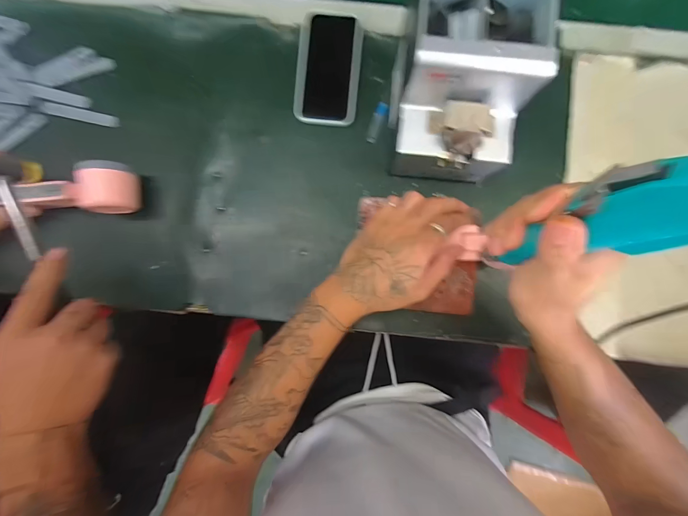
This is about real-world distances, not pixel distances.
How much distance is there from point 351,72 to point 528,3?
7.86 inches

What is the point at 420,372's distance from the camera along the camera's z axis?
624 millimetres

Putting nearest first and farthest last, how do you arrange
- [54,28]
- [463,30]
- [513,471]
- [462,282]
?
[463,30], [462,282], [54,28], [513,471]

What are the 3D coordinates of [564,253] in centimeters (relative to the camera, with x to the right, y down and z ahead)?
(14.2, -0.3, 19.2)

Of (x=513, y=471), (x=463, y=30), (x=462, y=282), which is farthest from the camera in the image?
(x=513, y=471)

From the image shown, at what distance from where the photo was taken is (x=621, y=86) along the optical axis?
1.321ft

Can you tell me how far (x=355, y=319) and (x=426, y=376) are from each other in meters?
0.39

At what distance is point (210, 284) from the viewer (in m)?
0.40

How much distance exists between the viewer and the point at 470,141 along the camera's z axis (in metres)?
0.31

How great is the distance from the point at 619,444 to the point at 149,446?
0.59 meters

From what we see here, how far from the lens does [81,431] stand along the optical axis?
279 millimetres

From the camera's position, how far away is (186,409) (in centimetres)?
52.0

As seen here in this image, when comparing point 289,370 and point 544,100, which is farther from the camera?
point 544,100

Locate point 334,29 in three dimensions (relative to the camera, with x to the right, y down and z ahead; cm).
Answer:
(-1.3, -31.2, 40.9)

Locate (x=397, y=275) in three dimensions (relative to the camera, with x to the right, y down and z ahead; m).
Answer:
(0.053, 0.017, 0.298)

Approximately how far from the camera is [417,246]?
29.6 centimetres

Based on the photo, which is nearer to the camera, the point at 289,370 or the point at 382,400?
the point at 289,370

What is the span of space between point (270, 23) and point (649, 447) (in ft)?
2.08

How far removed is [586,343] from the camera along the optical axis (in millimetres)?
271

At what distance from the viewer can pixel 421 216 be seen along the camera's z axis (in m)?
0.31

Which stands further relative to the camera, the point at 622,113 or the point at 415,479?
the point at 622,113

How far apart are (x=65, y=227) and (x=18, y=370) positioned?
0.19 m

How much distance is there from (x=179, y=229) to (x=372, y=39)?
35.8 centimetres
